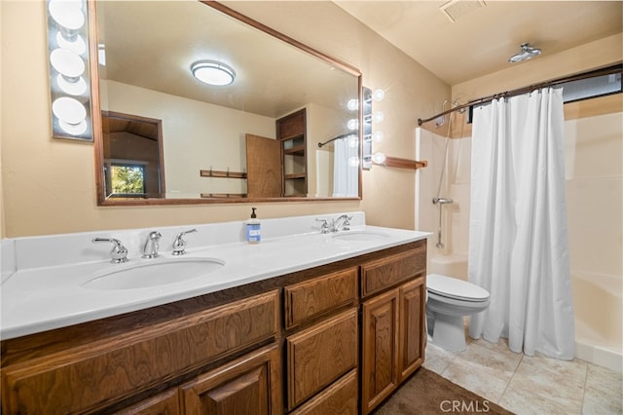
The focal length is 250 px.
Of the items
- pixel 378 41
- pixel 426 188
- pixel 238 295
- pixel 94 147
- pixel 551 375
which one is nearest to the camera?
pixel 238 295

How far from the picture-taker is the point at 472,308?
5.10ft

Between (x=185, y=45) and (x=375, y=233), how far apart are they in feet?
4.68

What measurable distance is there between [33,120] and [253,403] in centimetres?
116

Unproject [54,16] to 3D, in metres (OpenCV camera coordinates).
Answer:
(-0.88, -0.65, 0.84)

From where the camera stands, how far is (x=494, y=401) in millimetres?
1308

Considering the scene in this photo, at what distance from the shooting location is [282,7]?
1.37 metres

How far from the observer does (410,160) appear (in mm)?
2219

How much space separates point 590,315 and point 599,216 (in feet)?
2.56

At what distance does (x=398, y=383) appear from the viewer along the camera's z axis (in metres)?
1.31

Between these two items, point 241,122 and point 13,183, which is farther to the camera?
point 241,122

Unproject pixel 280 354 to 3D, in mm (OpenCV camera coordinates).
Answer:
(-103, 491, 827)

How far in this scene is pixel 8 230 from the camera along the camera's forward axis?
788 millimetres

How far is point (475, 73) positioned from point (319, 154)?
2.07 m

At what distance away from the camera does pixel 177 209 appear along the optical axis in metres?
1.09

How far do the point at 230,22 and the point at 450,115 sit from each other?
2.43m

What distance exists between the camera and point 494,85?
246cm

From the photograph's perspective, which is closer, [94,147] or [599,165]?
[94,147]

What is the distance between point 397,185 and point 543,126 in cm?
102

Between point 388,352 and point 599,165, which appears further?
point 599,165

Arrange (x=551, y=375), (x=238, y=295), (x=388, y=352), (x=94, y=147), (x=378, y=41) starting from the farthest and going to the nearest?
(x=378, y=41) → (x=551, y=375) → (x=388, y=352) → (x=94, y=147) → (x=238, y=295)

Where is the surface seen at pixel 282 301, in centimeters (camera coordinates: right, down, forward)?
(-10, 32, 83)

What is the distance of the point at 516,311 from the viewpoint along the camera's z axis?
1772mm
